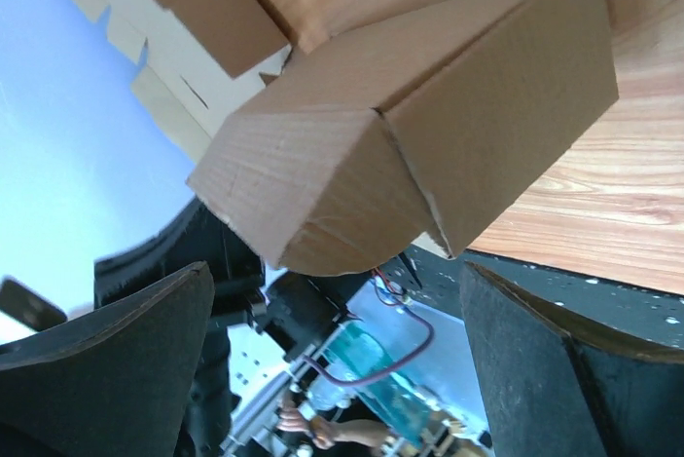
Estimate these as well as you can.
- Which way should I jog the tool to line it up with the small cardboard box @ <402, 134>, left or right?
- right
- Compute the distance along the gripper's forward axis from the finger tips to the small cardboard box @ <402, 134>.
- approx. 0.007 m
